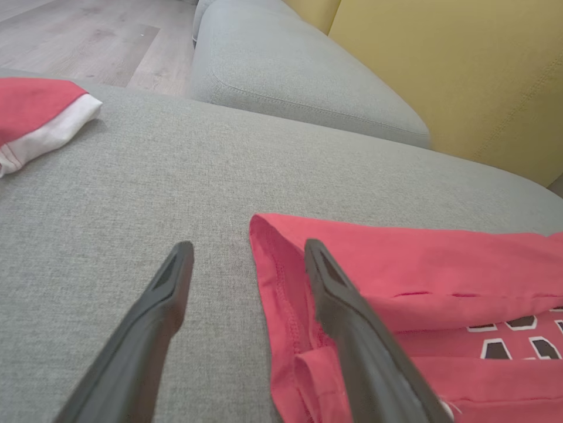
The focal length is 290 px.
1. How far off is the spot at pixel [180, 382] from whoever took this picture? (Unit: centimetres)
12.0cm
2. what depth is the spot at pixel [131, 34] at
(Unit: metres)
1.664m
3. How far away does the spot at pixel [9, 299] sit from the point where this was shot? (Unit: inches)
4.6in
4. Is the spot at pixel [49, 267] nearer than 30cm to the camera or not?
Yep
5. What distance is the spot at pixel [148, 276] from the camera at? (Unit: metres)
0.148m
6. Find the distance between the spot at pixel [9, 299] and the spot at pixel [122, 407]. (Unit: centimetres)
11.8cm
